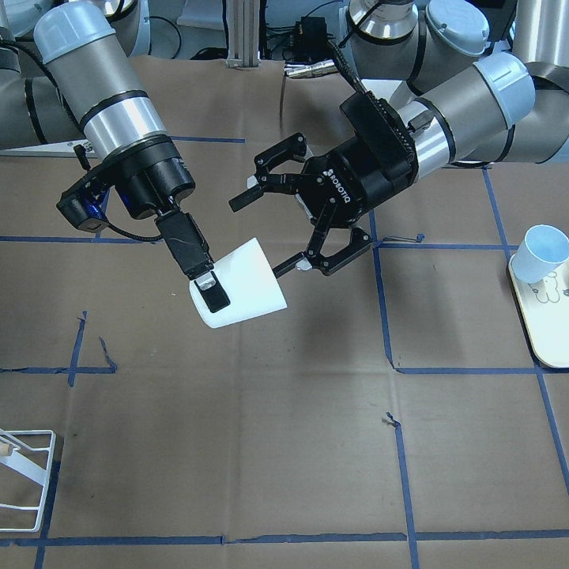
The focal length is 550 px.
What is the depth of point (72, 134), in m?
0.647
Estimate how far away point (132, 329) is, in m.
0.880
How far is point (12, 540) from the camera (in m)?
0.720
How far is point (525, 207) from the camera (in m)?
1.042
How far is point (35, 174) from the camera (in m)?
1.027
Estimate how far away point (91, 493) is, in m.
0.752
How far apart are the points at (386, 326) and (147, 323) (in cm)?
39.0
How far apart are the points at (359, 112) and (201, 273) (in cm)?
21.1
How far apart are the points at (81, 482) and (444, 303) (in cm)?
63.0
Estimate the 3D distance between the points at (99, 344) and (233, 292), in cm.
39.9
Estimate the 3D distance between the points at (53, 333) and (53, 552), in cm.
32.0
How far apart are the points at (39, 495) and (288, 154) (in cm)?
56.1
